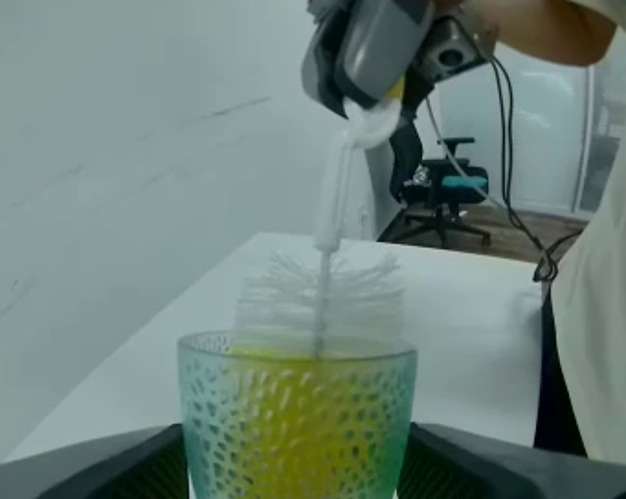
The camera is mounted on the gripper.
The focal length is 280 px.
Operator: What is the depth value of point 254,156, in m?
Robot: ~0.934 metres
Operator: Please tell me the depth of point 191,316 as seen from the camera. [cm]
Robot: ~46.1 centimetres
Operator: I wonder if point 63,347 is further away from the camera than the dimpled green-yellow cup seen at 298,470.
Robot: Yes
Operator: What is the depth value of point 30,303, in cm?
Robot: ~41.4 centimetres
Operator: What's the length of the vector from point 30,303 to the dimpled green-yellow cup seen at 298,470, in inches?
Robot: ~27.7 inches
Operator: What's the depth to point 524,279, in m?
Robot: ~0.387 metres
